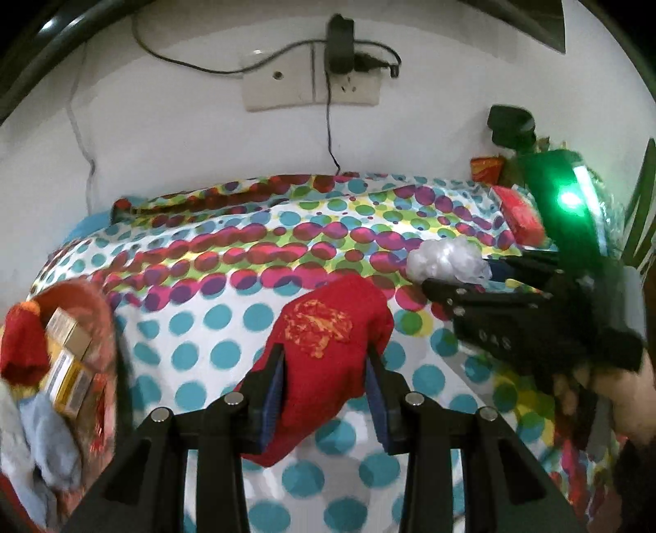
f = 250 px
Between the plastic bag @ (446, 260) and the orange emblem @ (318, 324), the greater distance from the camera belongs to the plastic bag.
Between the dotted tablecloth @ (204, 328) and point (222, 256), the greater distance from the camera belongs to point (222, 256).
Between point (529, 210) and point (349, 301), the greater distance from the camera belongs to point (529, 210).
